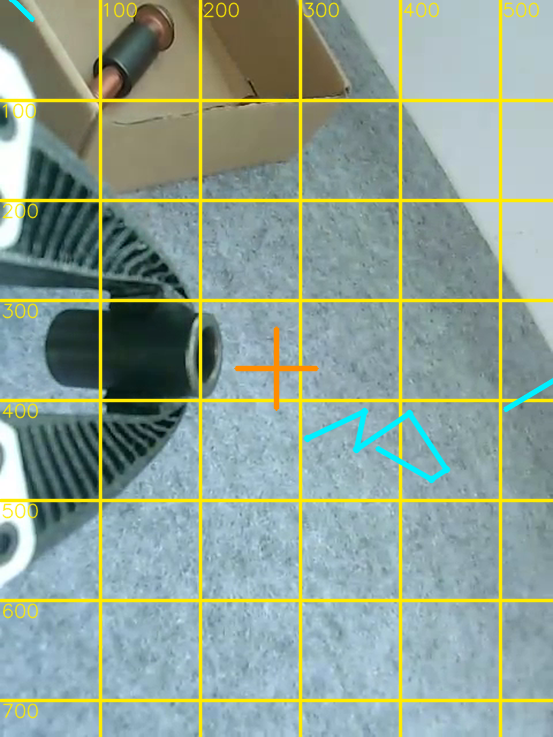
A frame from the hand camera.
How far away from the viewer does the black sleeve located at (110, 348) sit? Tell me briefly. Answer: Roughly 4.4in from the viewpoint.
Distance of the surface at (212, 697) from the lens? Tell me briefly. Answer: The surface at (212, 697) sits about 7.3in away.
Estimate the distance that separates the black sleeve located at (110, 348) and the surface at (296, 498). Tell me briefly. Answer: Somewhere around 5.6in.
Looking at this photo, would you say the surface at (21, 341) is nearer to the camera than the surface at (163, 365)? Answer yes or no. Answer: No
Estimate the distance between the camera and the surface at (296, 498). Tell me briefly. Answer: Approximately 9.2in.
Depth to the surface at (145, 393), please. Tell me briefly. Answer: 4.5in.
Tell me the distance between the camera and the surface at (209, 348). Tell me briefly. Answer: The camera is 4.8in from the surface at (209, 348).
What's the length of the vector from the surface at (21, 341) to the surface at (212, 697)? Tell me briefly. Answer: It comes to 5.7in.
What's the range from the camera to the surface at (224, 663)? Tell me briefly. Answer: 7.6in from the camera.
